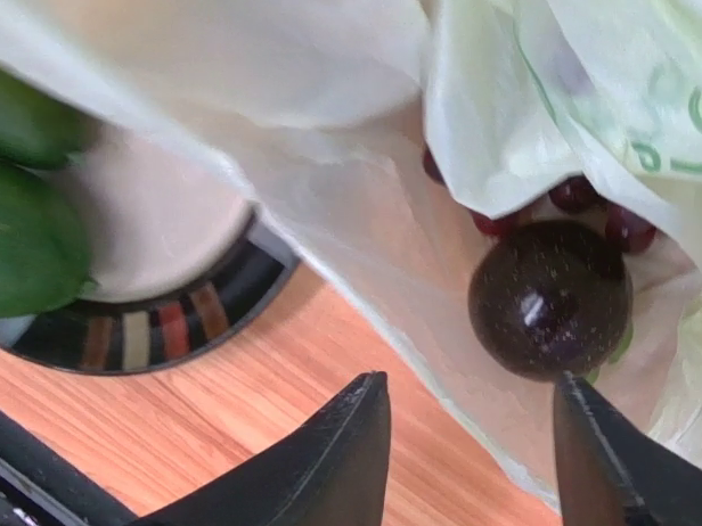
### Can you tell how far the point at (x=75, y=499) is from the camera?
It's 40.9 centimetres away.

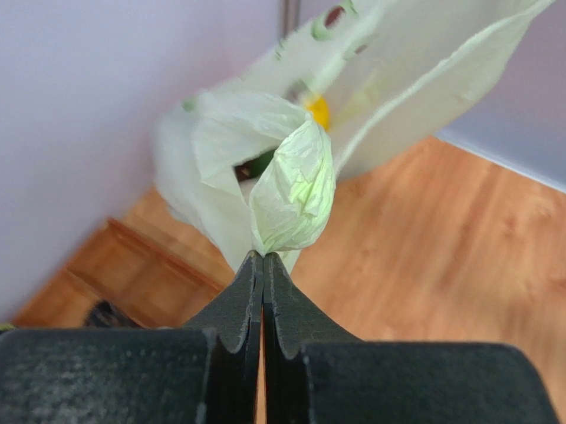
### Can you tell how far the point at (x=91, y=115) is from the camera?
It's 42.0 centimetres away.

